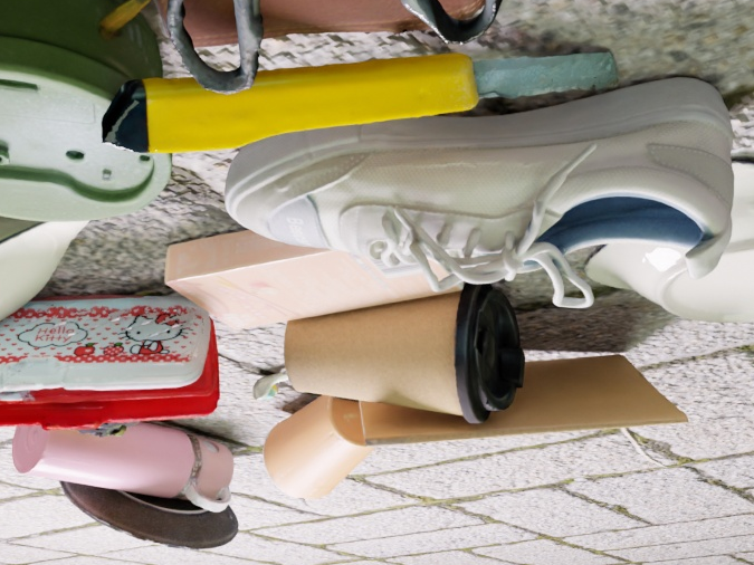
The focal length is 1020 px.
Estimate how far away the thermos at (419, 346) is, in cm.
65.9
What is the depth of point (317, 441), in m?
0.84
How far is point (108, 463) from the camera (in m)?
0.89
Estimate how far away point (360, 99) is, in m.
0.40
